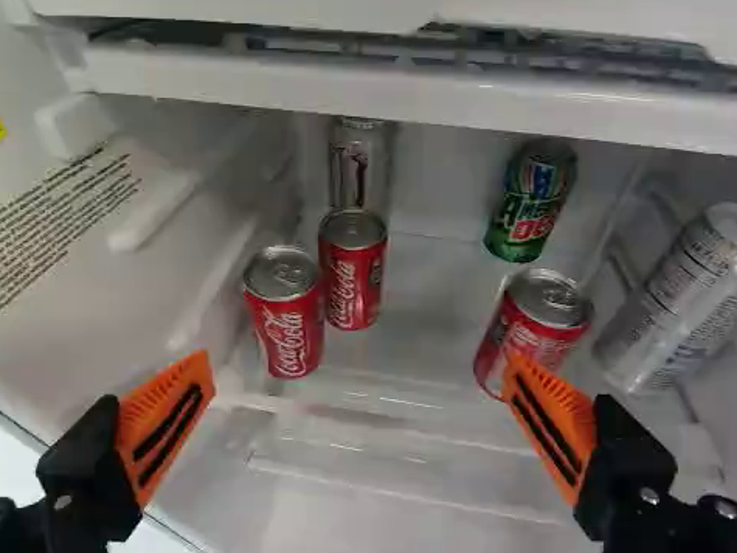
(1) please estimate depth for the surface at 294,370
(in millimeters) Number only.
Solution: 302
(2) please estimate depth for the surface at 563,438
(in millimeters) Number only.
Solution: 130
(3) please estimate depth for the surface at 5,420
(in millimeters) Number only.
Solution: 154
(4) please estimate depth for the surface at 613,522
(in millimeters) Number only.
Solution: 98
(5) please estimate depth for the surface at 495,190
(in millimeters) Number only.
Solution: 431
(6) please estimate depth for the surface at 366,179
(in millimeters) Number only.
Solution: 352
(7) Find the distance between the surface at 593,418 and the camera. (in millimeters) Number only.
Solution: 129
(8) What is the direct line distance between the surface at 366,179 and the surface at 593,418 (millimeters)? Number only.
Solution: 276
